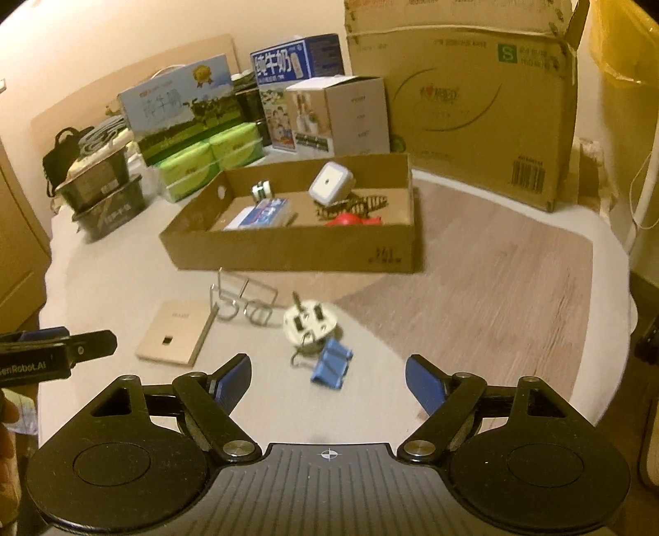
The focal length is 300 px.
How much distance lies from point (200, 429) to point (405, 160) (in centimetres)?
47.5

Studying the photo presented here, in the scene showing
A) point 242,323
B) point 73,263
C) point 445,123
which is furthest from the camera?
point 73,263

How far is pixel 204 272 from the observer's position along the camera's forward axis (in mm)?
408

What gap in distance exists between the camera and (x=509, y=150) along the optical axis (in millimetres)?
379

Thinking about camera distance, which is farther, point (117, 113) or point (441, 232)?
point (117, 113)

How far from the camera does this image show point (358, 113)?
18.24 inches

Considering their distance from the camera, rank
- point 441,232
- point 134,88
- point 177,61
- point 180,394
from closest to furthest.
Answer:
point 180,394, point 441,232, point 134,88, point 177,61

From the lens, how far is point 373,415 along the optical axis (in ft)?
0.762

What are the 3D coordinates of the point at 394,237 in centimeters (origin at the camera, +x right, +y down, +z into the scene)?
(6.9, -5.0, 31.3)

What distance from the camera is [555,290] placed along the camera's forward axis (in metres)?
0.281

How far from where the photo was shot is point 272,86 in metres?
0.607

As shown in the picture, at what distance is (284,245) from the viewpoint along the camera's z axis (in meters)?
0.347

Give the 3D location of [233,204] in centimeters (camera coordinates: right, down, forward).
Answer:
(-17.8, -15.1, 54.4)

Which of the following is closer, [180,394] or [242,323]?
[180,394]

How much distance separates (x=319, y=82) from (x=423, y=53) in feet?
0.611

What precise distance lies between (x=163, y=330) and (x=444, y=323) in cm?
31.2

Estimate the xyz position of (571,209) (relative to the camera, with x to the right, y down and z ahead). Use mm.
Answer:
(402, -126, 382)

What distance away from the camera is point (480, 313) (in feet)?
0.935

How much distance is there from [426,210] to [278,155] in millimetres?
443

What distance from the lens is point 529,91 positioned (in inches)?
11.56

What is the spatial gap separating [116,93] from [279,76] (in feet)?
4.316

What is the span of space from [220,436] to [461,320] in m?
0.273

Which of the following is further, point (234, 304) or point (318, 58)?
point (318, 58)
